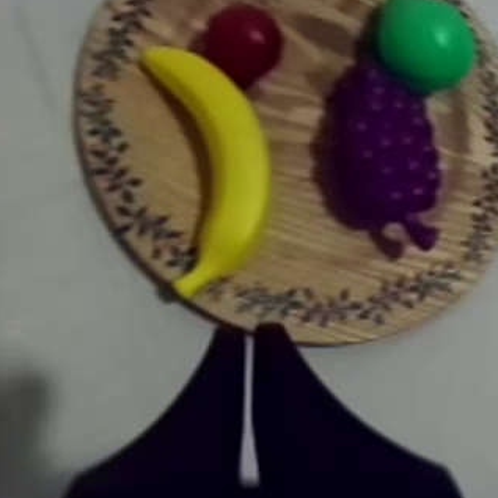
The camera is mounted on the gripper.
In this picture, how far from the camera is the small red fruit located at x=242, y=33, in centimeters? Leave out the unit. 36.2
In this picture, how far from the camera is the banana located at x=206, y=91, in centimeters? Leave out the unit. 35.9
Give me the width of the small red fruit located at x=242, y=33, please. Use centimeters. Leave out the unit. 4.8
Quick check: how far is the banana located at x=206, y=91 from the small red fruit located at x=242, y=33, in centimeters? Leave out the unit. 4.4
